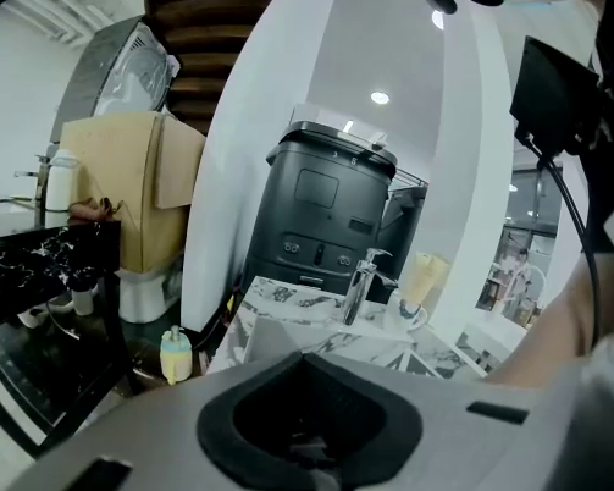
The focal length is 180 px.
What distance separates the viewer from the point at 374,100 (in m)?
4.369

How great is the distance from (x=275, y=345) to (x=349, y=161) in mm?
683

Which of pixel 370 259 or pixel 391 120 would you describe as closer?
pixel 370 259

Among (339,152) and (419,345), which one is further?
(339,152)

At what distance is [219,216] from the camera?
2.192 feet

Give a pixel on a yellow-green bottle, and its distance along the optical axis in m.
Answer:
[175,356], 0.467 m

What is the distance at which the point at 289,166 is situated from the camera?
2.288 ft

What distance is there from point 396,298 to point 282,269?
17.99 inches

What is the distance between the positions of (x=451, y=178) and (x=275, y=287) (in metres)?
0.674

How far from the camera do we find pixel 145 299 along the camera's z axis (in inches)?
27.19

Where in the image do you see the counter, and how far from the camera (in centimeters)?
[292, 301], 40.4 centimeters

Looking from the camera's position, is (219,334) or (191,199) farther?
(219,334)

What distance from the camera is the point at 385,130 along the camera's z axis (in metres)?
5.257

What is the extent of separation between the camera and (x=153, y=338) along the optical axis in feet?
2.052

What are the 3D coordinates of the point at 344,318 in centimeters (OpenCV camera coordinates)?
(8.3, 15.7, 37.5)

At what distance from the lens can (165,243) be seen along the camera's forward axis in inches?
20.73

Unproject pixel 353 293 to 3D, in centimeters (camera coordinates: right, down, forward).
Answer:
(9.8, 10.0, 36.9)

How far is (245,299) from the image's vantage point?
0.958ft

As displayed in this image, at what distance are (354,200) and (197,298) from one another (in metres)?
0.740
